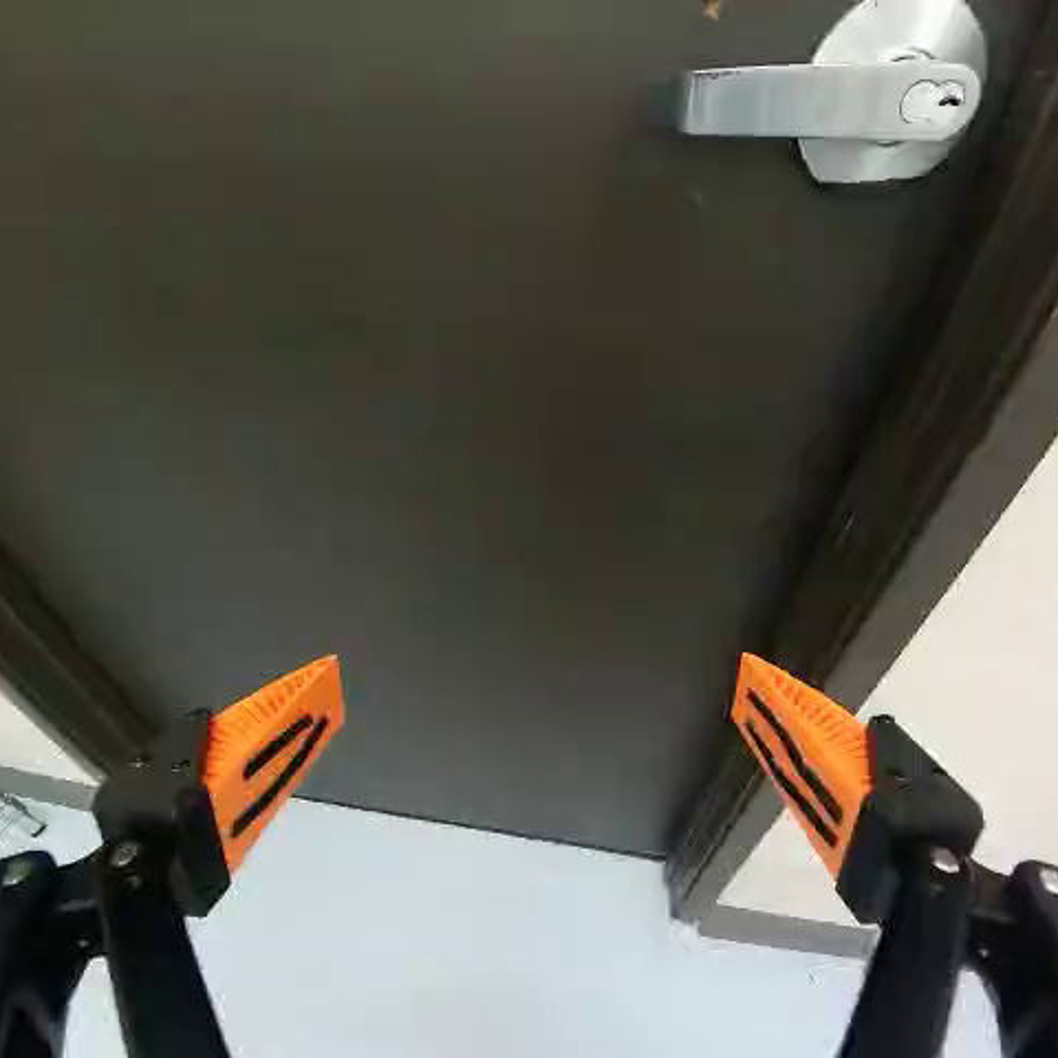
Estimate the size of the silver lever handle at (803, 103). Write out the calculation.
Actual size ≈ 12.9 cm
Edges: (679, 108), (978, 97)
Size in pixels = √((978 − 679)² + (108 − 97)²) = 299 px
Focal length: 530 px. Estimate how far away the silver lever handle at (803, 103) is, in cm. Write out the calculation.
Distance = focal length × actual size / size in pixels = 530 × 12.9 / 299 = 22.9 cm
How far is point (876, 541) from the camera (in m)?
0.36
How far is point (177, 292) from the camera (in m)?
0.36
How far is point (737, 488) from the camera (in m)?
0.39
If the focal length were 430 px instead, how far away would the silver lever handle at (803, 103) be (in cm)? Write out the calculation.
Distance = focal length × actual size / size in pixels = 430 × 12.9 / 299 = 18.6 cm
